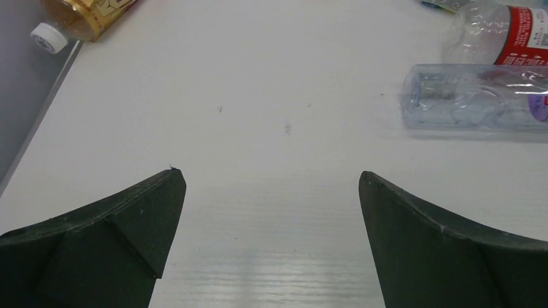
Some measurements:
the bottle @ x=473, y=96 left or right of hand: right
forward reach from the gripper tips to the bottle @ x=473, y=96: 106 mm
